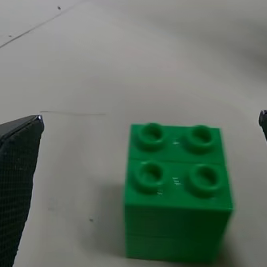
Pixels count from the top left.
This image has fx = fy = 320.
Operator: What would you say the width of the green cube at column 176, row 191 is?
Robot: 3.1 centimetres
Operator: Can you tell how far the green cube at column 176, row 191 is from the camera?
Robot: 9.3 centimetres
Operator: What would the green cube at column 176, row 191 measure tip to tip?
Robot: 4.8 centimetres
